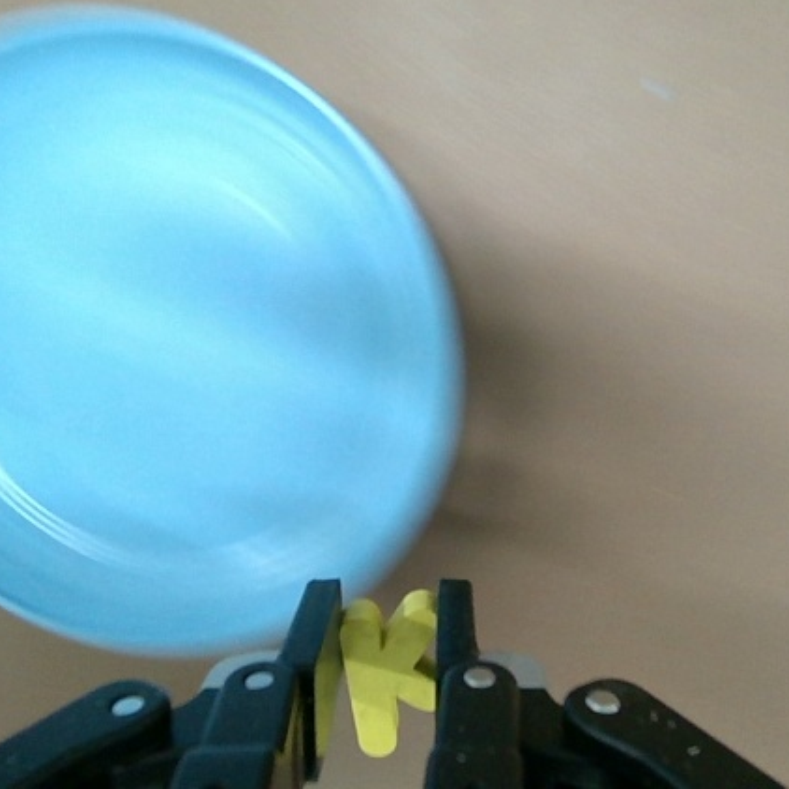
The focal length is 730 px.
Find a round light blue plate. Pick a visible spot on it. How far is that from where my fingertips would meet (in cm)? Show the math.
Where the fingertips would meet: at (386, 622), depth ≈ 16.4 cm
Round light blue plate: at (109, 322), depth ≈ 23.5 cm
Forward = object depth − fingertip depth = 23.5 − 16.4 = 7.1 cm
Right of the fingertips ≈ -9.5 cm
Down from the fingertips ≈ -7.1 cm
Total distance = √(forward² + right² + down²) = √(7.1² + (-9.5)² + (-7.1)²) = 13.8 cm
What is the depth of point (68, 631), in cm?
24.1
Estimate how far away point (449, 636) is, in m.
0.134
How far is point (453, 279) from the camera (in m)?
0.232
